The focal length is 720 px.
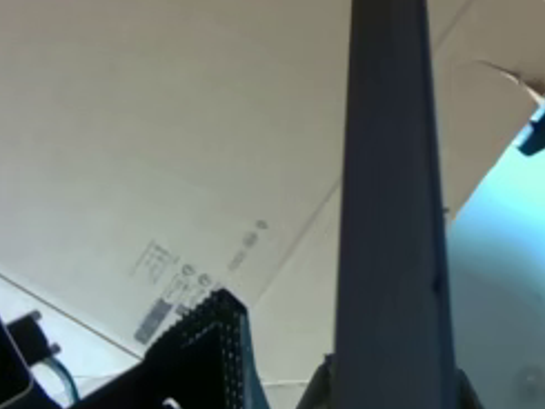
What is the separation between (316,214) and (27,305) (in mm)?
406

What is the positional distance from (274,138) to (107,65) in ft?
0.737

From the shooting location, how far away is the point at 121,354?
3.531 feet

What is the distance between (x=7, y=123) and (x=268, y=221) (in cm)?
34.7

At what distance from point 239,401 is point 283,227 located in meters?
0.691

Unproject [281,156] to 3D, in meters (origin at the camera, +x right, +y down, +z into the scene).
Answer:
(0.015, -0.064, 0.968)

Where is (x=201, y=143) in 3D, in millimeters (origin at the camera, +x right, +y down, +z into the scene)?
(-87, -81, 968)

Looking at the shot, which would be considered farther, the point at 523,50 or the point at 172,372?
the point at 523,50

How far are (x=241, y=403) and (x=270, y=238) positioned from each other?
0.696 metres

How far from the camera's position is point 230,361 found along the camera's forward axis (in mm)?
308

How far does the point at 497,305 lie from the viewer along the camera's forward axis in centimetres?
399.3

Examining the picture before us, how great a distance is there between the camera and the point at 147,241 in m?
1.018

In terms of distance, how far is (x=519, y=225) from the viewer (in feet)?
12.639

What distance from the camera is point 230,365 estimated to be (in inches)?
12.16

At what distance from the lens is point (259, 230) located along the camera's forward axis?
1.007 metres

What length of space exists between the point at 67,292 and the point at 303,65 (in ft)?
1.444

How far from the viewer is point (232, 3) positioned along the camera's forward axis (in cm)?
90.0

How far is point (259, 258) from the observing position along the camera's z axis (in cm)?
102.1

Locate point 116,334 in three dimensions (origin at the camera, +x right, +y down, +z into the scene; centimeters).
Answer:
(-20.3, 17.4, 106.1)
